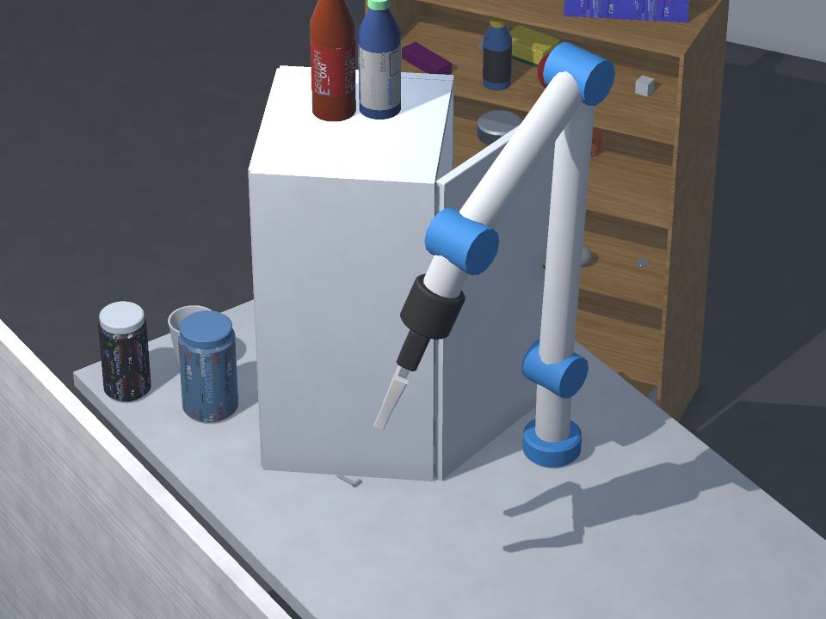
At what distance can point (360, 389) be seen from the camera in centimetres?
372.5

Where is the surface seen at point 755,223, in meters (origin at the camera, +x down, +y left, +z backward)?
(-0.185, -0.740, -5.772)

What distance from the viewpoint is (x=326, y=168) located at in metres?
3.539

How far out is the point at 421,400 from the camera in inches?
146.65

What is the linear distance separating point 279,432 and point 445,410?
0.241m

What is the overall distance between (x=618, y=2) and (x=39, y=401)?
1801mm

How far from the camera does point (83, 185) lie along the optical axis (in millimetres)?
5895

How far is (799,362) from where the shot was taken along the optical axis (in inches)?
211.67

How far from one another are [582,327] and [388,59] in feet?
5.445

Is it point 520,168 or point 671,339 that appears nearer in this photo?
point 520,168

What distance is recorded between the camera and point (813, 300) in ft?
18.196

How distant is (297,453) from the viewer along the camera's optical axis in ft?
12.488

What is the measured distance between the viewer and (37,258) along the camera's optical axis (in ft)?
18.603

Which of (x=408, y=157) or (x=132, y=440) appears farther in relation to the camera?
(x=132, y=440)

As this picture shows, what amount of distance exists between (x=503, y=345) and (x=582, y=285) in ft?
3.888

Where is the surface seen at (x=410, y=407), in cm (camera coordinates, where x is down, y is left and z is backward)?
(13.6, 0.3, -373.4)

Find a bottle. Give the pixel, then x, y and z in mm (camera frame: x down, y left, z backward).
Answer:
[379, 62], at (-331, 44, -3582)
